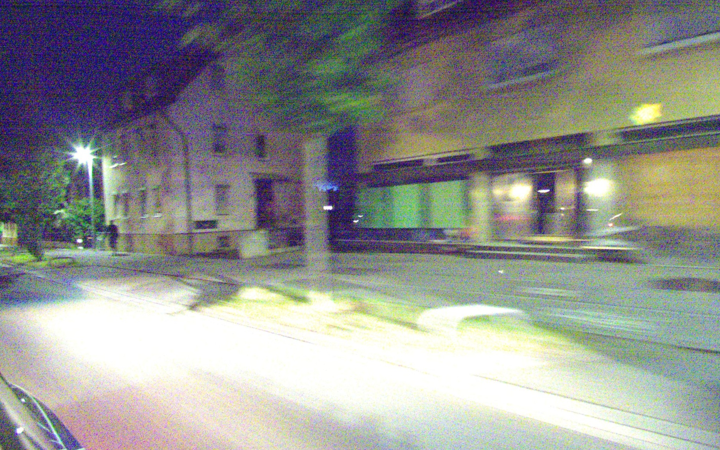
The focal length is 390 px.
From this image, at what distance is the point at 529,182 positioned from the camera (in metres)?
12.2

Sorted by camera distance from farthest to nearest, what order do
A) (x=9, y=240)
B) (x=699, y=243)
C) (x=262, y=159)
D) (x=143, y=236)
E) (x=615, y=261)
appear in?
(x=9, y=240) > (x=262, y=159) > (x=143, y=236) > (x=615, y=261) > (x=699, y=243)

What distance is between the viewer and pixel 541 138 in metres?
10.9

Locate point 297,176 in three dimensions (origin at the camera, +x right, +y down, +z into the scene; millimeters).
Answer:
(-3882, -2875, 23625)

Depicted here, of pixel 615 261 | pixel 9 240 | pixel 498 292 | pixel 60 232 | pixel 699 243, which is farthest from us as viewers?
pixel 9 240

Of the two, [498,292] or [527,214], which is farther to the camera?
[527,214]

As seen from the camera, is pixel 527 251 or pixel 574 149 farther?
pixel 527 251

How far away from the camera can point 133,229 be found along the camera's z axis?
20.8 m

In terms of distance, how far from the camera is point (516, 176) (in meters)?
12.5

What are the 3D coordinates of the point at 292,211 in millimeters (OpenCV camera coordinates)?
(-4131, -786, 23277)

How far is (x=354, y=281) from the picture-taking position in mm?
8749

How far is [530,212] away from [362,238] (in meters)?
5.85

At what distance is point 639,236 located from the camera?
32.1ft

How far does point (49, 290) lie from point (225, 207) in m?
10.1

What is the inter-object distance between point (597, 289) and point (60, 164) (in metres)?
23.6

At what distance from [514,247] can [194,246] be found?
14.3 meters

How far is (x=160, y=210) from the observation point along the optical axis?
18722mm

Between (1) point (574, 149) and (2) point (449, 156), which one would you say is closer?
(1) point (574, 149)

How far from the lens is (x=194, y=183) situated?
1851 centimetres

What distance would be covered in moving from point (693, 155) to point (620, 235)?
237 cm

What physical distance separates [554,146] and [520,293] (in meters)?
5.99

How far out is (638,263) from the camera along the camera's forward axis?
9.08 meters

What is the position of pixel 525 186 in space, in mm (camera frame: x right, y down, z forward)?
(5255, -1171, 12393)
